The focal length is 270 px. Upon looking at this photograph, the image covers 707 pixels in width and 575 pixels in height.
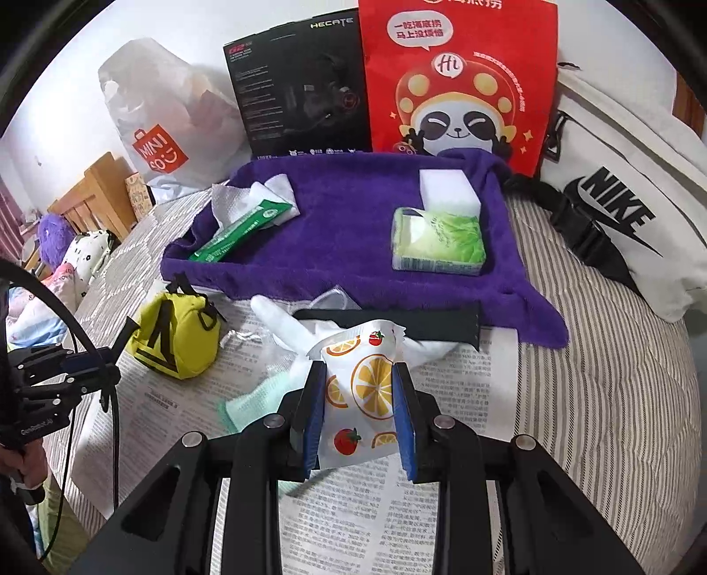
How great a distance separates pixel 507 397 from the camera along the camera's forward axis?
0.152m

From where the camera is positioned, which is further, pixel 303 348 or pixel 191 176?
pixel 191 176

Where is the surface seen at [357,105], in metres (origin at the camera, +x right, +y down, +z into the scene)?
(-0.003, -0.257, 0.289)

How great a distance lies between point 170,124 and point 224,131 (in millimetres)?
96

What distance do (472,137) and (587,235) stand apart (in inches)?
6.94

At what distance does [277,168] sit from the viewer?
1.080 ft

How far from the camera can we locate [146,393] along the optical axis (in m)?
0.178

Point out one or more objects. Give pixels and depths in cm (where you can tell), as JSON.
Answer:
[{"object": "white Nike bag", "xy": [619, 212]}, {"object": "green tissue pack", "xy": [438, 239], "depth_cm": 20.3}, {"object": "purple towel", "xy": [345, 212], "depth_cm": 28.1}, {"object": "white sponge block", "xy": [449, 190], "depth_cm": 23.7}, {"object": "white glove", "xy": [283, 323], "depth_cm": 16.9}, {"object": "wooden bedframe", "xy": [97, 195]}]

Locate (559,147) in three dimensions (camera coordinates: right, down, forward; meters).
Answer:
(0.238, -0.182, 0.218)

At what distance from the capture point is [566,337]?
0.164 metres

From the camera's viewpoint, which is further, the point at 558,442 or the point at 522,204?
the point at 522,204

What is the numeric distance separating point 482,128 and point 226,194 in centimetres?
32.9

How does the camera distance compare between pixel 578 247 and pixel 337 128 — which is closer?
pixel 578 247

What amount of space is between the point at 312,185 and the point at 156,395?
29.6cm

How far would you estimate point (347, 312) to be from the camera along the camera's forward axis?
0.188 m

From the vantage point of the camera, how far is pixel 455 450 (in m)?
0.063

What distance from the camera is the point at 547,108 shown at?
19.7 cm

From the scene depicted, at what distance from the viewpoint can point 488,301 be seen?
163mm
